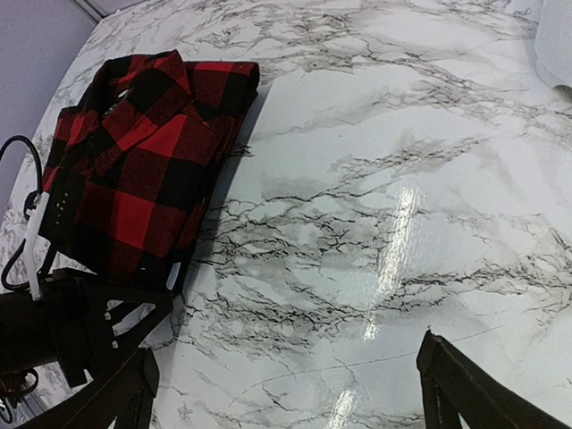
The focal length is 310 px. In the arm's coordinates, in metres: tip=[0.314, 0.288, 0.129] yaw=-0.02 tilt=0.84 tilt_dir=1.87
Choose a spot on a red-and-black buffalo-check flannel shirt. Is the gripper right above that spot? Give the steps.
Red-and-black buffalo-check flannel shirt: at (149, 133)
Going straight down, the gripper lands at: (338, 338)
Offset right in the image ≈ -0.131 m
Offset up in the image ≈ 0.155 m
Image right, in the arm's axes = (cos(yaw), sin(yaw)) = (cos(-0.02), sin(-0.02)) = (1.000, -0.020)
Image up, in the arm's axes = (-sin(yaw), cos(yaw)) = (0.020, 1.000)
Move = offset right · image right + offset up · image up = -0.131 · (1.000, -0.020) + 0.155 · (0.020, 1.000) = (-0.128, 0.158) m
New position = tip + move = (0.314, 0.288) + (-0.128, 0.158) = (0.186, 0.446) m
Length of the move = √((-0.128)² + 0.158²) = 0.203 m
Lined up (within 0.02 m)? 0.203 ≥ 0.02, so no
